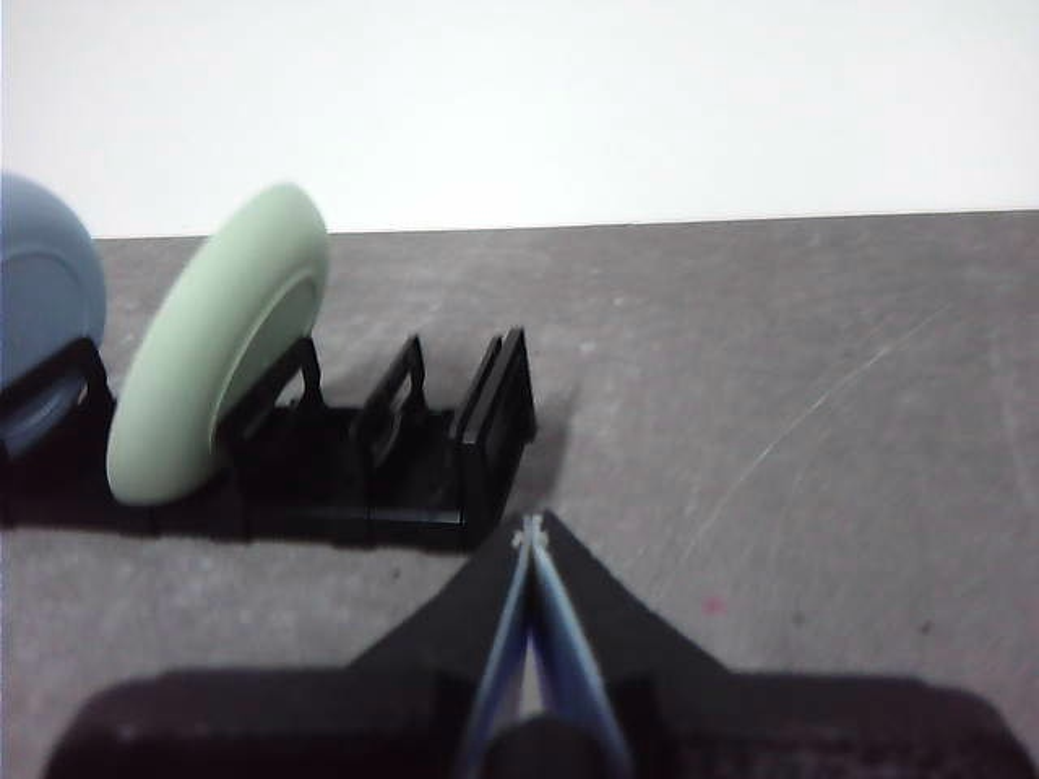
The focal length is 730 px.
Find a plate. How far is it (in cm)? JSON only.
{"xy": [247, 292], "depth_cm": 34.3}
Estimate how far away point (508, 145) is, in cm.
78.8
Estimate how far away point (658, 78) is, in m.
0.73
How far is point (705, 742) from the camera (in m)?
0.05
